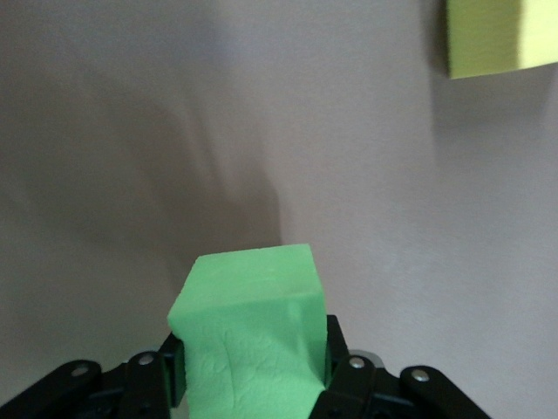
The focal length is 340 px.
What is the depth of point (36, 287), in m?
0.22
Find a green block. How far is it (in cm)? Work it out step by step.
Pixel: (247, 314)
Endpoints: (184, 343), (326, 329)
Span in pixels = √((326 - 184)² + (343 - 329)²) = 143 px
True span ≈ 5.3 cm
Distance from the camera = focal length × true span / span in pixels = 340 × 5.3 / 143 = 12.6 cm
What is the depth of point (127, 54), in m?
0.18
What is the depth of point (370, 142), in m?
0.20
